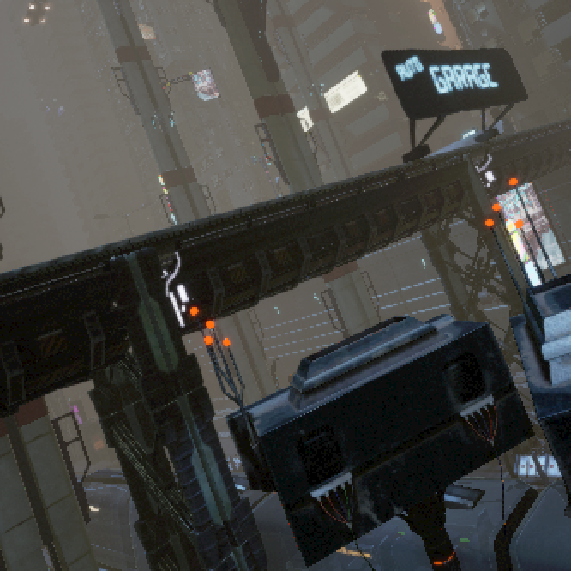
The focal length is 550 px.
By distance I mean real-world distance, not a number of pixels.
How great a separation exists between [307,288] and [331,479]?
43371mm

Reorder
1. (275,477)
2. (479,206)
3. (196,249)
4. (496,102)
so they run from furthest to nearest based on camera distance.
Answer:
1. (479,206)
2. (496,102)
3. (196,249)
4. (275,477)

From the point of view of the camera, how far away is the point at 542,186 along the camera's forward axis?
99.7 feet

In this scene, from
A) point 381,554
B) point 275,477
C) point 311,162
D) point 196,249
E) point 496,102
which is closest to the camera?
point 275,477

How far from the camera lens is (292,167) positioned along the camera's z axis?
90.0 feet

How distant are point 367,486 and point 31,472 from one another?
52.5ft

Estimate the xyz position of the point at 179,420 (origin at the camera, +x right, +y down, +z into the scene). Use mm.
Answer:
(-1961, 2449, 11367)

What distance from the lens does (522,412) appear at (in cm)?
584

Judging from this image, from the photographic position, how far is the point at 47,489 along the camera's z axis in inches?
748

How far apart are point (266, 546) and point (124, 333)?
8.91 meters

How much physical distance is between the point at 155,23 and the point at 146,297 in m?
71.9

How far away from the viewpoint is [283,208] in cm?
1467

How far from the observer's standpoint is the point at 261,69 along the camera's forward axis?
27580 mm

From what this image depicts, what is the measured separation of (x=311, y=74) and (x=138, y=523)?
40.5 meters

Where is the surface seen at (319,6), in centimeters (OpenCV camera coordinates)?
(358, -2929, 5307)

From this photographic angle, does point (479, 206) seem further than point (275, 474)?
Yes

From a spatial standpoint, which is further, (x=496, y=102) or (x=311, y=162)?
(x=311, y=162)

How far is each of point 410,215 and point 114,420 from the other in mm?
9887

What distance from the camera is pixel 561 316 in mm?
3677

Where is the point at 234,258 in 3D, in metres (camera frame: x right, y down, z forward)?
(-1.12, -0.72, 12.70)

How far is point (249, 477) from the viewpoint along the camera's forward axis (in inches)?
247

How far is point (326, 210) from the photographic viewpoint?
14.0m

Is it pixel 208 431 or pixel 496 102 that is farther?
pixel 496 102
